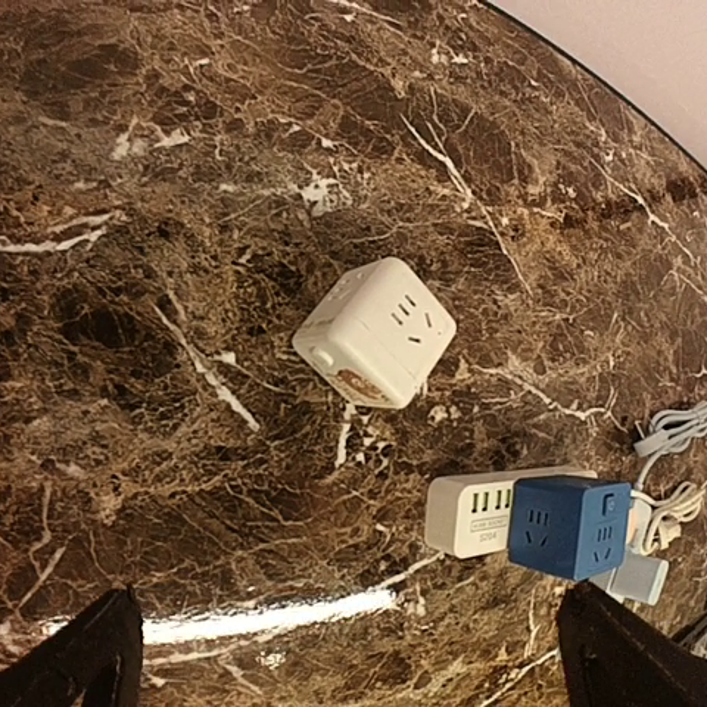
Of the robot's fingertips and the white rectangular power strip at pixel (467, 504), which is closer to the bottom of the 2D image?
the robot's fingertips
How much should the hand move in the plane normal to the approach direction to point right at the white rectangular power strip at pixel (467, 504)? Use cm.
right 7.3 centimetres, down 11.9 centimetres
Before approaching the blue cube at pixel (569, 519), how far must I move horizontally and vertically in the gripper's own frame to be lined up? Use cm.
right 13.2 centimetres, down 11.4 centimetres
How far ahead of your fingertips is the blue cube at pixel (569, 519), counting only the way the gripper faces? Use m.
0.149 metres
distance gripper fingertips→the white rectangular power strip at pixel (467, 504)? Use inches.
8.8 inches
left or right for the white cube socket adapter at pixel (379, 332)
right
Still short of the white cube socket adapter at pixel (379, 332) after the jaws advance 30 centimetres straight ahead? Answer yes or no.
no
